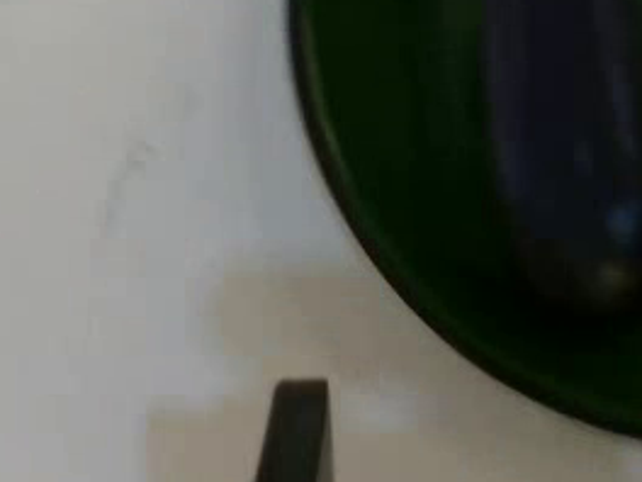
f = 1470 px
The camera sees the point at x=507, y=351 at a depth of 36.9 centimetres.
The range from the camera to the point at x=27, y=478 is 43.1 centimetres.
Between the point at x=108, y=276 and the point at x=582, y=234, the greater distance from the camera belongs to the point at x=108, y=276.
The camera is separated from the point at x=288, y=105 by 41.4 centimetres.
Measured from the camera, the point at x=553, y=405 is 36.7 centimetres away.
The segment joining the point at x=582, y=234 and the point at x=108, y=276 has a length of 14.6 centimetres.
